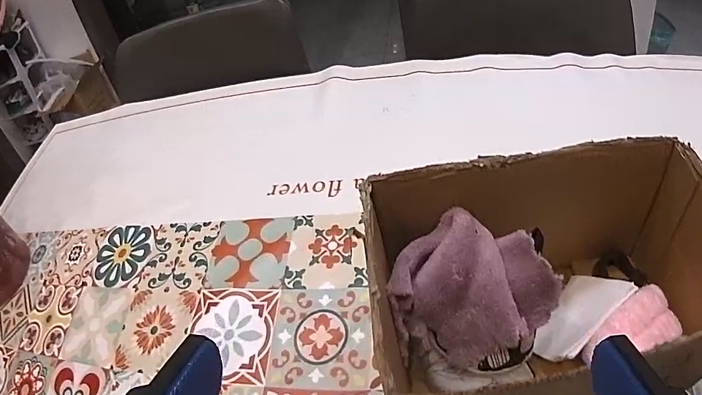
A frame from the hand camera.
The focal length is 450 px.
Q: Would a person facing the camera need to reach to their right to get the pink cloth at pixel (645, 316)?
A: No.
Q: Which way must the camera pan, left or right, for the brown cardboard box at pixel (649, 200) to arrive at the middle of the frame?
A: Right.
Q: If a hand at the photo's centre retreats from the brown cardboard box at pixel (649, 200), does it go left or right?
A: Left.
